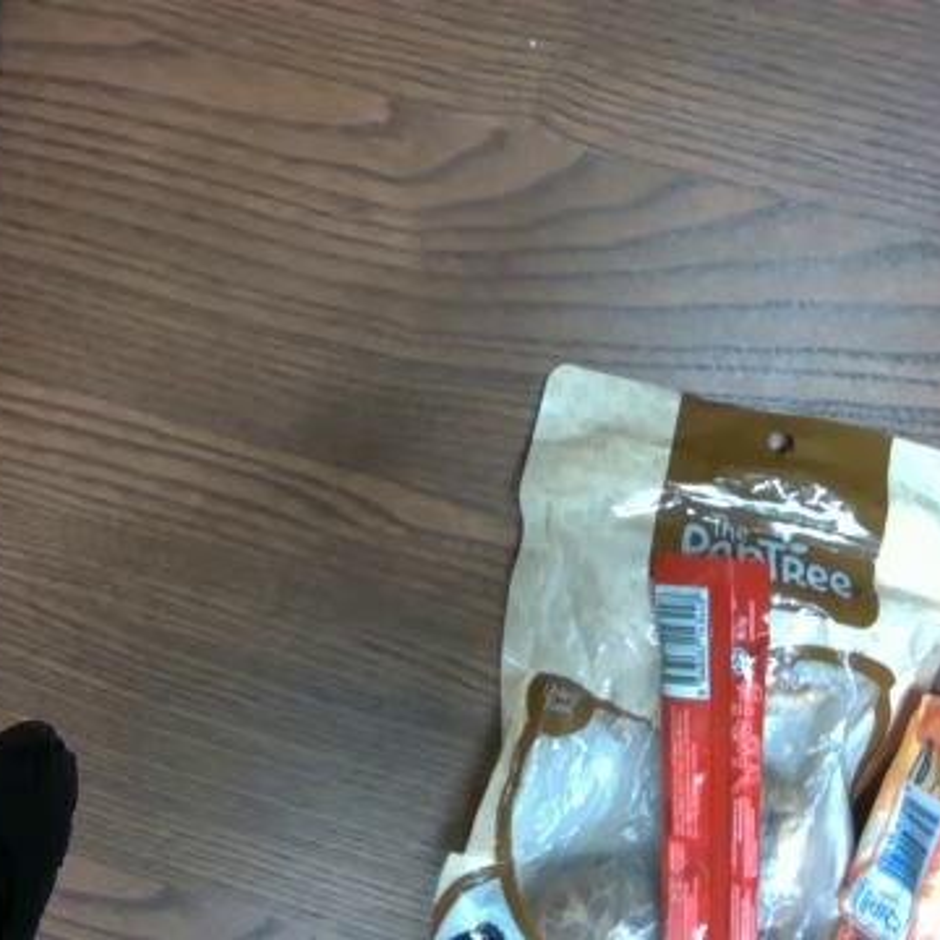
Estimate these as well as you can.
Question: With columns numbered from the left edge, is the column shift that would bring the orange packet seen at <907, 896> to the centre negative or positive?
Answer: Negative.

Question: If the tan pouch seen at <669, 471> tows the orange packet seen at <907, 896> behind it, which way is the pair heading in the image, left or right?
Answer: Left.

Question: With y growing downward, would a filter keeping objects whose y is smaller than the y of the orange packet seen at <907, 896> keep the tan pouch?
Answer: Yes.

